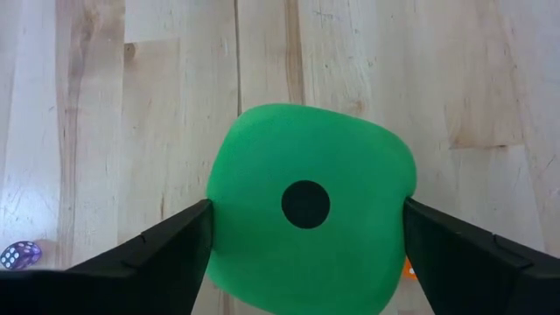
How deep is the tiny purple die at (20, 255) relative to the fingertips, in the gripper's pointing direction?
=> 5.0 cm
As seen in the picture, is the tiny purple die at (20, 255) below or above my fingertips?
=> below
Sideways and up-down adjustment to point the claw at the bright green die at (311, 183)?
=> 0.0 cm right / 1.4 cm up
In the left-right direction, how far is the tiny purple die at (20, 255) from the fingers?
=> 17.7 cm left
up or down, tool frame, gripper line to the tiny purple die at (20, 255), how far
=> 6.3 cm down
